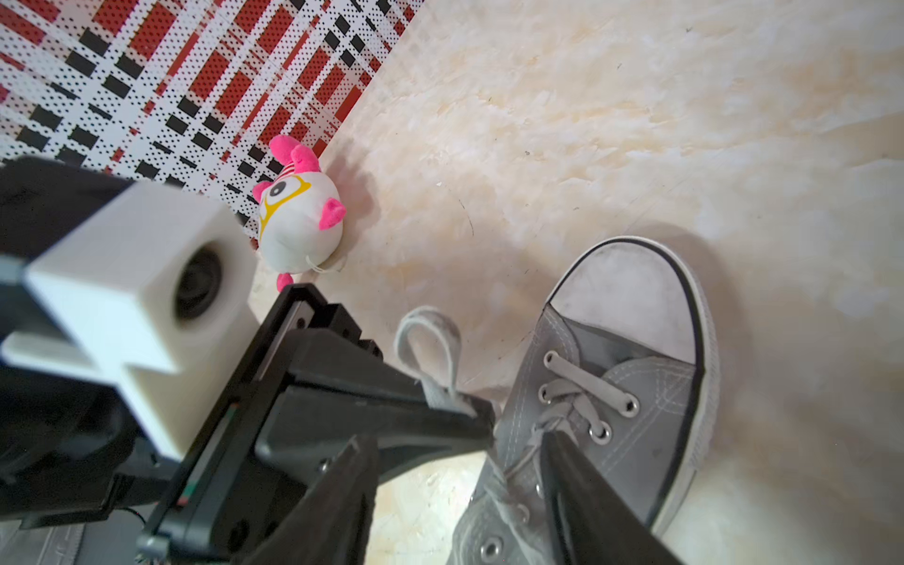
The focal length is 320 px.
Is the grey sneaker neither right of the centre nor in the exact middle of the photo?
no

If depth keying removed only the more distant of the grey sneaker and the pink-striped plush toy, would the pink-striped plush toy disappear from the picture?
yes

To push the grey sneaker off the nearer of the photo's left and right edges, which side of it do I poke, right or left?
left

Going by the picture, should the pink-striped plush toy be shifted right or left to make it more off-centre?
left

